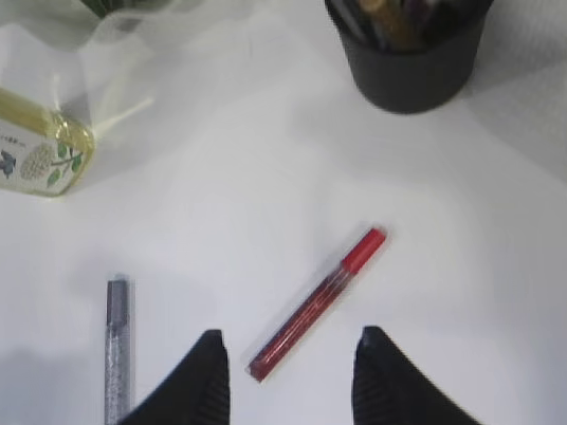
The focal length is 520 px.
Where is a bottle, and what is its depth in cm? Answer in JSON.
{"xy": [16, 148], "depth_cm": 32.6}
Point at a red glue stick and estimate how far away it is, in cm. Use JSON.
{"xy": [317, 305], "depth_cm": 33.5}
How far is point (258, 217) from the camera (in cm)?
36.0
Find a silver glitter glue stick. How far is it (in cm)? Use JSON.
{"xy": [116, 350], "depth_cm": 36.7}
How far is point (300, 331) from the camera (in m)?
0.34
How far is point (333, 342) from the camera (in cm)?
34.1
